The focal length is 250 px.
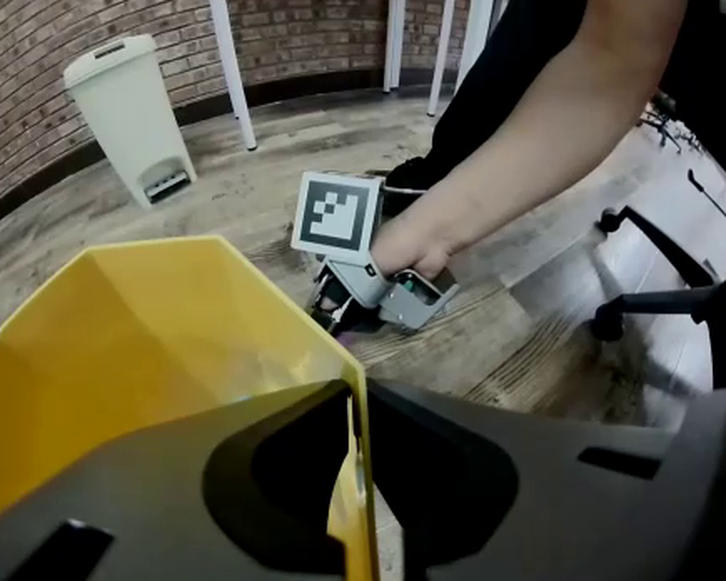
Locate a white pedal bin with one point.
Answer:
(126, 116)

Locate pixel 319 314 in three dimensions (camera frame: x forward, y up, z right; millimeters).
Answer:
(225, -22, -39)

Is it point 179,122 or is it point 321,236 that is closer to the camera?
point 321,236

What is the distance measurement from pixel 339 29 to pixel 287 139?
0.688 meters

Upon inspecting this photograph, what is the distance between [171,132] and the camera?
0.452m

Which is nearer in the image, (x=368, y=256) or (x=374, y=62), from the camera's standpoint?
(x=368, y=256)

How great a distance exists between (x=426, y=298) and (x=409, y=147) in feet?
2.174

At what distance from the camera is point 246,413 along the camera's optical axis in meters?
0.070

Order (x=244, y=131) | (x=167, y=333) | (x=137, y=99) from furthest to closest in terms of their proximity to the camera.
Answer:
1. (x=244, y=131)
2. (x=137, y=99)
3. (x=167, y=333)

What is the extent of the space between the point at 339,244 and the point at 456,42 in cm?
169.4

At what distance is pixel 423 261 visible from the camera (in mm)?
224

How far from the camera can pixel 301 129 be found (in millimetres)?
756

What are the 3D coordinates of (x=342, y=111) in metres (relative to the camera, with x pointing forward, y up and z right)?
(0.854, 0.717, -0.075)

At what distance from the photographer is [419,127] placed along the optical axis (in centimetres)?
79.4

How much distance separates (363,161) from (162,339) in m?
0.658

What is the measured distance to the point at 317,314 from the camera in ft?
0.736

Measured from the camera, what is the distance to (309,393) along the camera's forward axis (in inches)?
3.61

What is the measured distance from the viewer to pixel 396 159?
666 mm
